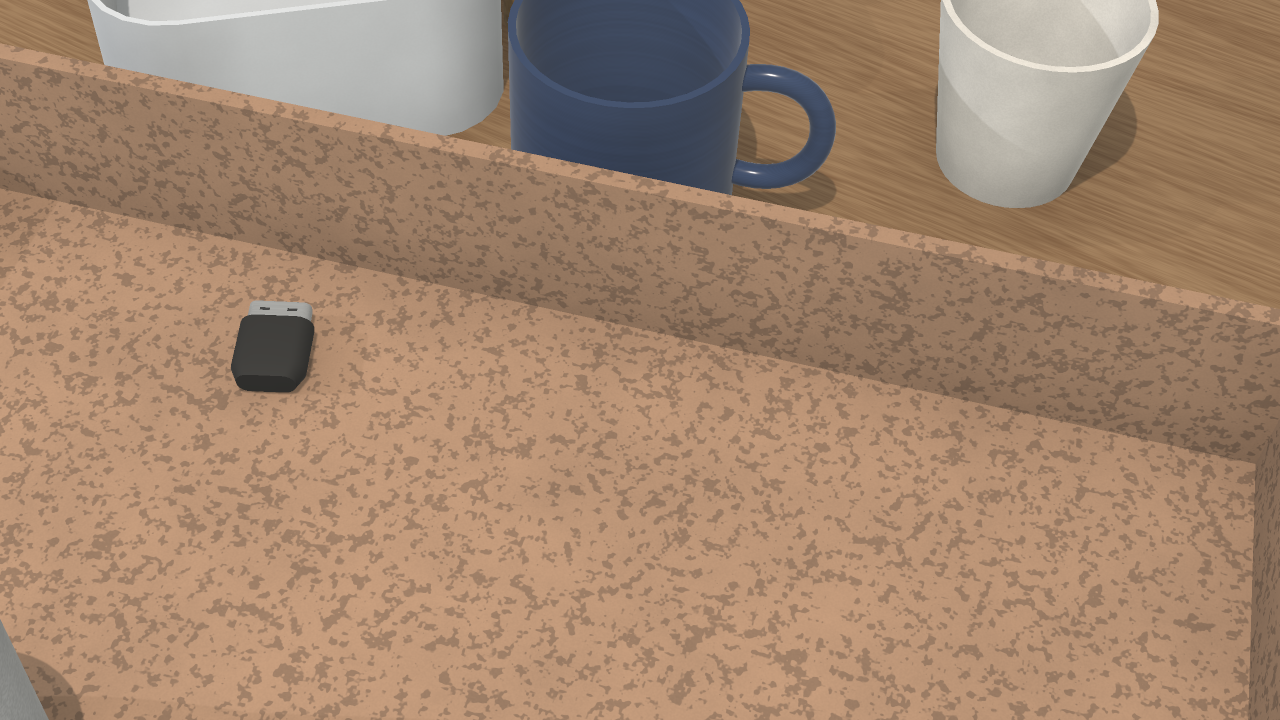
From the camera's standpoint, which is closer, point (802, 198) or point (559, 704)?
point (559, 704)

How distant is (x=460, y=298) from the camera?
2.138 feet

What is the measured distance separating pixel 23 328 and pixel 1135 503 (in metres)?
0.409

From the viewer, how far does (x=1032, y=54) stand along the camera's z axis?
711 millimetres

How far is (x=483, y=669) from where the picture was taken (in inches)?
21.71

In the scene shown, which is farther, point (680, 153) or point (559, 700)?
point (680, 153)

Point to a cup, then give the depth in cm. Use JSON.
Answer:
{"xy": [1027, 107], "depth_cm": 64.5}

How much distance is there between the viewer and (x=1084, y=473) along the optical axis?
0.611 meters

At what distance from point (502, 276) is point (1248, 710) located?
11.85 inches

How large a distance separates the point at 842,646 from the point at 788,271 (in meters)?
0.132

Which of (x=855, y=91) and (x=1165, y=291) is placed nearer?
(x=1165, y=291)

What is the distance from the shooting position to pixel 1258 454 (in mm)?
612

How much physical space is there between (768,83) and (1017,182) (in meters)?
0.120

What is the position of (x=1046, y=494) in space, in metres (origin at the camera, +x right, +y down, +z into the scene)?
(0.144, 0.047, 0.604)

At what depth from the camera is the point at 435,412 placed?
61.7 cm

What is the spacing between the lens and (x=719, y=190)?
2.167 feet

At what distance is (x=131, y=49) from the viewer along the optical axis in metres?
0.649

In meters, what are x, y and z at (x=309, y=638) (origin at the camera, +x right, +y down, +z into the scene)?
(-0.107, 0.091, 0.556)
